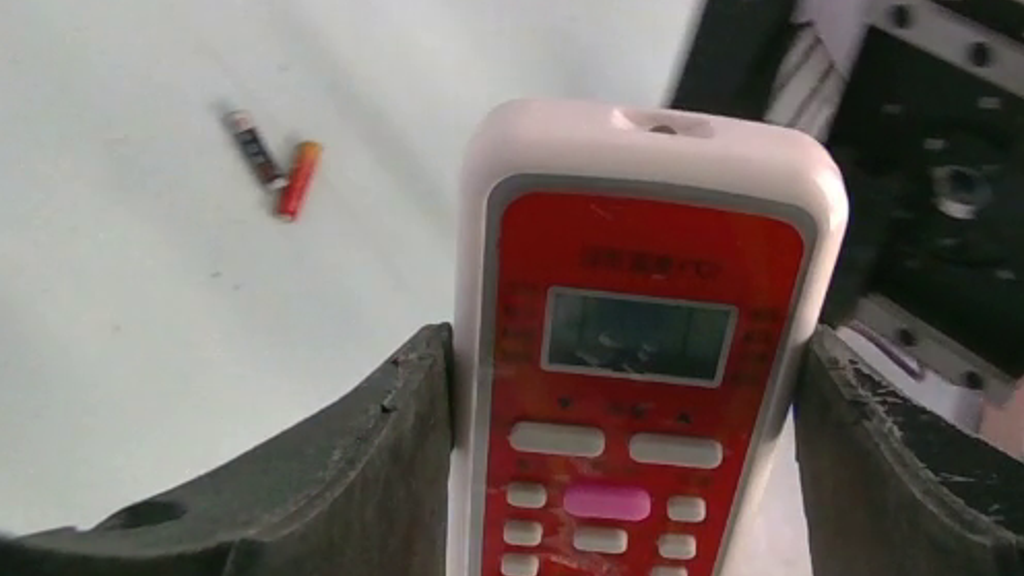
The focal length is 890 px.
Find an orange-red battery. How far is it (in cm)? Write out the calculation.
Position in the image: (292, 199)
Edge pixels: (283, 219), (313, 142)
Size in the image = √((313 − 283)² + (219 − 142)²) = 83 px
True size ≈ 4.3 cm
Distance = focal length × true size / size in the image = 890 × 4.3 / 83 = 46.1 cm
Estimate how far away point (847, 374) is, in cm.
11.5
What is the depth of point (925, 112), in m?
0.21
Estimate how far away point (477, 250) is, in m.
0.12
